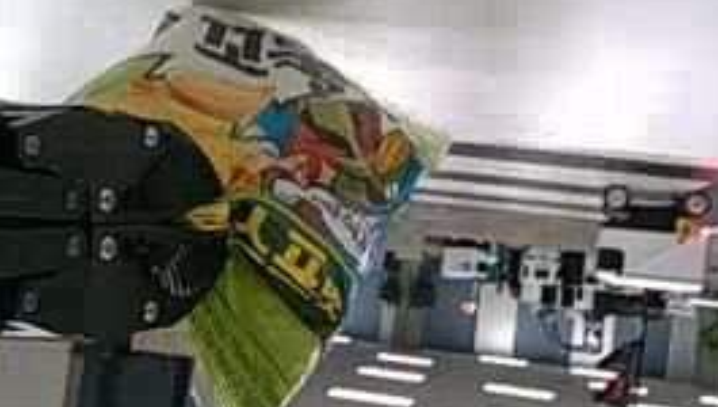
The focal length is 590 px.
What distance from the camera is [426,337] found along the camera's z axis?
1381.6cm

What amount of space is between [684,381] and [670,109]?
14.844 m

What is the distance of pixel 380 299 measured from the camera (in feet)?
46.528

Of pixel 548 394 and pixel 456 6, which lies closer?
pixel 456 6

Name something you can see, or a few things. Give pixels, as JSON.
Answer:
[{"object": "colourful bag", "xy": [299, 169]}]

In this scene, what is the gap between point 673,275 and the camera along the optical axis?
3986 mm

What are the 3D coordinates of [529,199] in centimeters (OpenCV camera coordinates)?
(158.6, -3.8, 535.2)

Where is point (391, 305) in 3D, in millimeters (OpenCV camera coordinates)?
(800, 2442, 14061)

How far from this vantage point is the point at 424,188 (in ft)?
18.438

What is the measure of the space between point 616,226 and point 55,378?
11.937 feet

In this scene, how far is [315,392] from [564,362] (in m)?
7.169

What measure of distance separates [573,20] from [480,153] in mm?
3645

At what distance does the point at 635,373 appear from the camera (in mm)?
5944

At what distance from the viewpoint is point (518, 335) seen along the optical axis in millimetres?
13416

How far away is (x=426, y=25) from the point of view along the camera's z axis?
1.117ft

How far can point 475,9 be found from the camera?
312 millimetres

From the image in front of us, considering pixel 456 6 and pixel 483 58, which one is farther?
pixel 483 58

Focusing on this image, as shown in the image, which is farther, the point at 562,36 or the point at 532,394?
the point at 532,394
